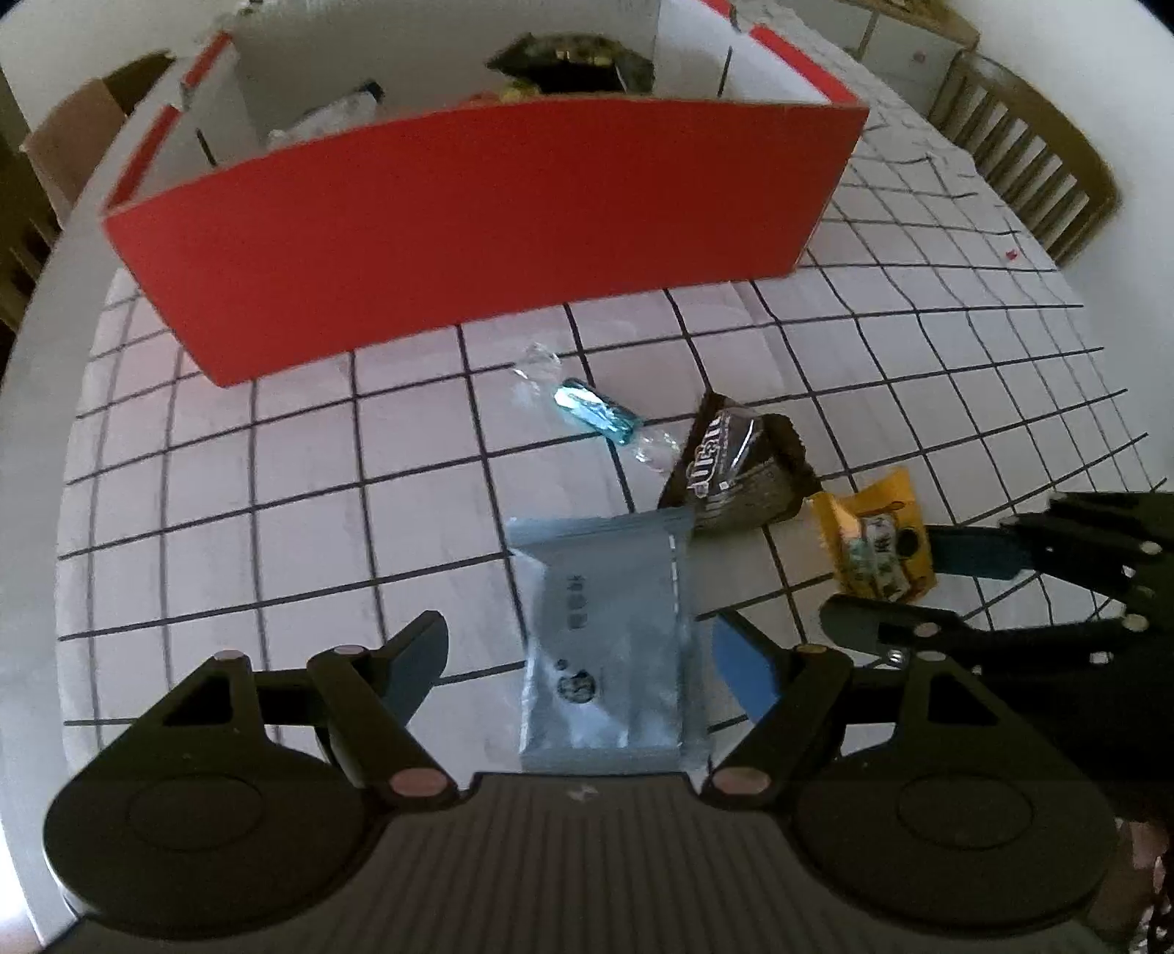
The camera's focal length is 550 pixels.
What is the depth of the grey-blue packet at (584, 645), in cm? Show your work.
True span ≈ 5.0 cm
Endpoints: (526, 649), (692, 639)
Span in the image = sqrt((692 - 526)^2 + (649 - 639)^2) = 166 px
Depth = focal length * true span / span in the image = 550 * 5.0 / 166 = 16.6 cm
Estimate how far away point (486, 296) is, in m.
0.213
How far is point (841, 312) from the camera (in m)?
0.249
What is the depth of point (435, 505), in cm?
19.5
